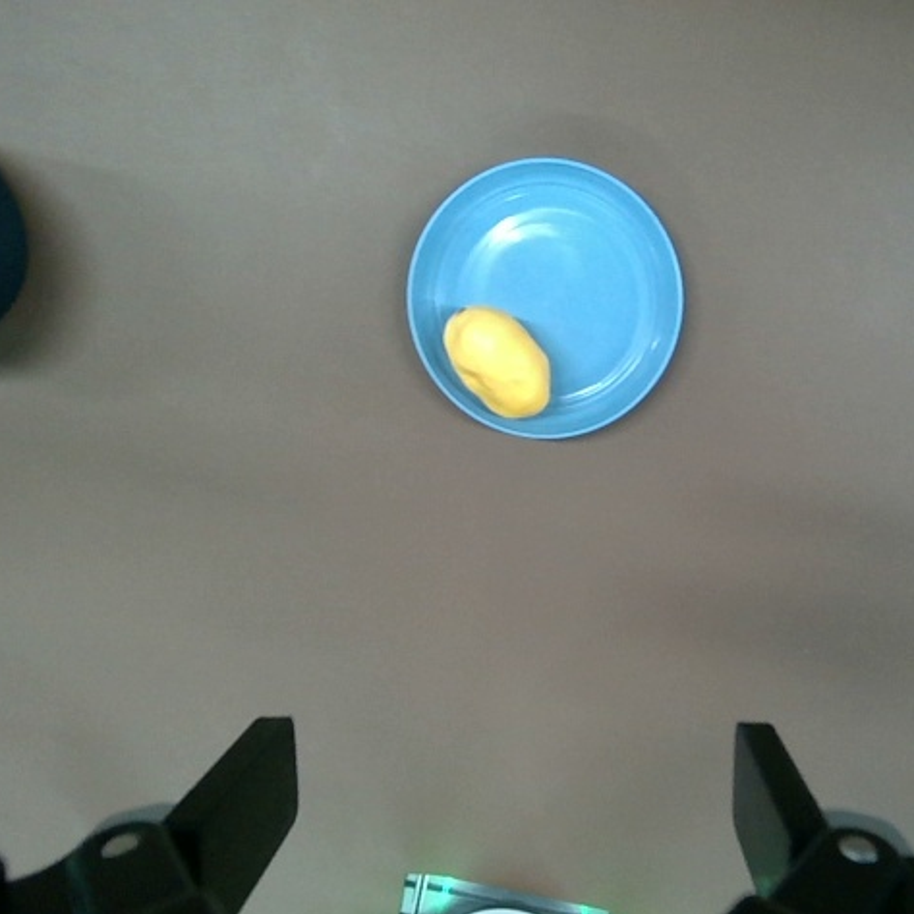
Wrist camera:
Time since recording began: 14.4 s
- longest dimension the potato at <499, 364>
Answer in a sentence.
- Measured end to end, the potato at <499, 364> is approximately 4in.
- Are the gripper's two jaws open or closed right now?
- Wide open
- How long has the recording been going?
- The recording has been going for 14.4 seconds.
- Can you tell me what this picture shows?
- A lumpy yellow object sits on a round blue plate on a plain greyish-brown surface, with two black gripper jaws at the bottom and a dark blue item cut off at the left edge.
- how wide would u say the plate at <586, 271> is
Answer in a sentence.
- The plate at <586, 271> is approximately 8in in width.
- What is the distance between the plate at <586, 271> and the potato at <499, 364>, measured point to point? Answer in a sentence.
- The estimated distance from the potato at <499, 364> to the plate at <586, 271> is 4in.
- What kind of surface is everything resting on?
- Everything rests on a plain, smooth, greyish-brown surface.
